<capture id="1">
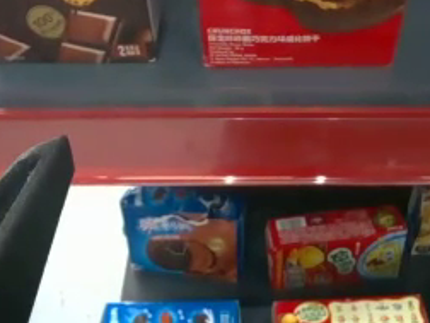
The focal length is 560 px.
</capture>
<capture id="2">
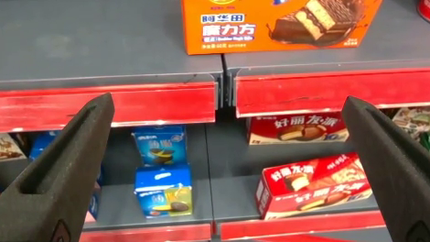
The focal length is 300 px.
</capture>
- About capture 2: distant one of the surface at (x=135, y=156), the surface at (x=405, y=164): the surface at (x=135, y=156)
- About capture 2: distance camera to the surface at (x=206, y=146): 65.8 cm
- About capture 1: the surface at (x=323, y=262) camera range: 53.1 cm
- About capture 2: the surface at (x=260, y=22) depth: 28.1 cm
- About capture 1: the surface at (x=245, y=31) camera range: 25.7 cm
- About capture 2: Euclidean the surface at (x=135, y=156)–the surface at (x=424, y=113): 58.9 cm
